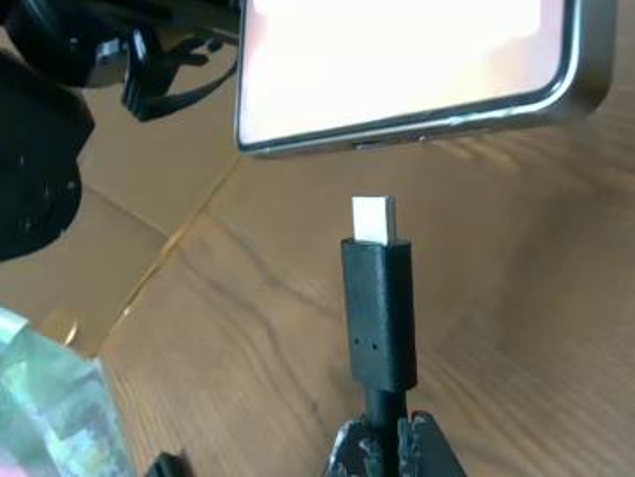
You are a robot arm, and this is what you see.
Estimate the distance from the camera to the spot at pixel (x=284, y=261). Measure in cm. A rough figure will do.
63cm.
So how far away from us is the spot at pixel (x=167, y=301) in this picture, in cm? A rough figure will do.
78cm.
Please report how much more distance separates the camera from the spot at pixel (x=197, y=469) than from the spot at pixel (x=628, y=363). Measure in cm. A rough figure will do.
23cm.
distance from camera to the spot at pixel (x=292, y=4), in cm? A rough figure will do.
10cm.
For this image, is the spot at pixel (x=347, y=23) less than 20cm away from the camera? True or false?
True.
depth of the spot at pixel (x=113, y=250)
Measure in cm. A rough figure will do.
84cm.
